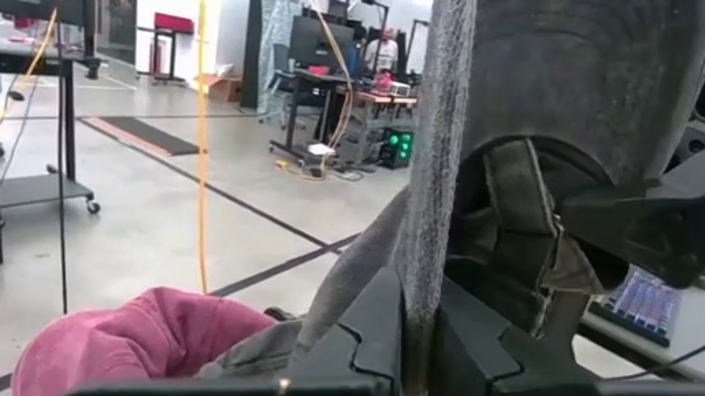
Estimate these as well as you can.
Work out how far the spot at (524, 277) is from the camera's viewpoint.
From the lens, the spot at (524, 277) is about 180mm away.
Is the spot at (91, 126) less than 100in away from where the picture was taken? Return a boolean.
False
